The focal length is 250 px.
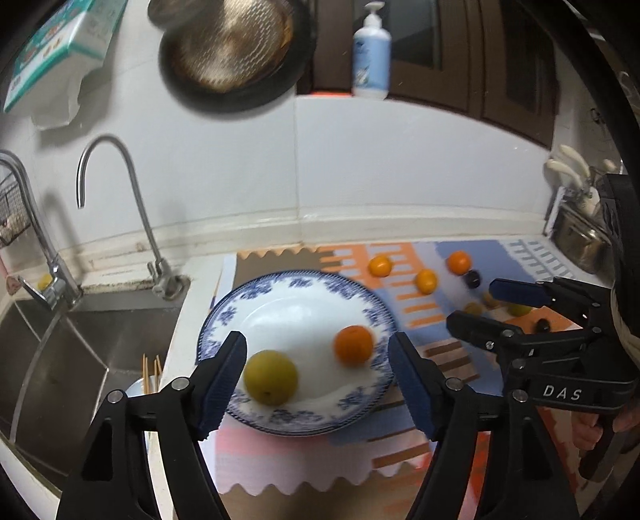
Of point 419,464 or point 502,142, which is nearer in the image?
point 419,464

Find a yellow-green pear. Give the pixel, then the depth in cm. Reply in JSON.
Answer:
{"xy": [271, 377], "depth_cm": 18.3}

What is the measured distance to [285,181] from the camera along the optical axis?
36.5 centimetres

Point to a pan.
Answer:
(227, 48)

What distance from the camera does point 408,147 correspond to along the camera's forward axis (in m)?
0.35

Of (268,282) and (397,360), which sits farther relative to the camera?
(268,282)

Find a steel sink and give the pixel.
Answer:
(60,352)

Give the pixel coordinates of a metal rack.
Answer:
(579, 239)

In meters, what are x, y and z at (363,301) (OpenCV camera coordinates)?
(0.056, 0.037, 0.292)

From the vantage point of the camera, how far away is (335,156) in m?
0.35

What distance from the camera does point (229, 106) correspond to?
0.869 feet

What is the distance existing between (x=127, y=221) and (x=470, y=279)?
590 mm

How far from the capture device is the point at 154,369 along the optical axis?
0.23 meters

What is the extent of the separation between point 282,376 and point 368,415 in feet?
0.28

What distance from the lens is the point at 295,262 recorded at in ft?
1.21

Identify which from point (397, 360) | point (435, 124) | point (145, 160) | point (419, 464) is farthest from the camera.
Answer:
point (435, 124)

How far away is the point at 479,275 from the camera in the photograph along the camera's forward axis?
0.31 metres

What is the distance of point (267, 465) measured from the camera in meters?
0.15

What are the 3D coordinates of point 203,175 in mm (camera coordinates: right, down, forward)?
(-178, -150, 334)

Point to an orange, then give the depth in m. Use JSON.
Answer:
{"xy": [354, 346], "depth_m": 0.217}

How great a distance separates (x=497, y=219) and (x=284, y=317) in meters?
0.51

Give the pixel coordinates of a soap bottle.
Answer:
(371, 52)

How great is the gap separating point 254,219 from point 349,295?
205 millimetres
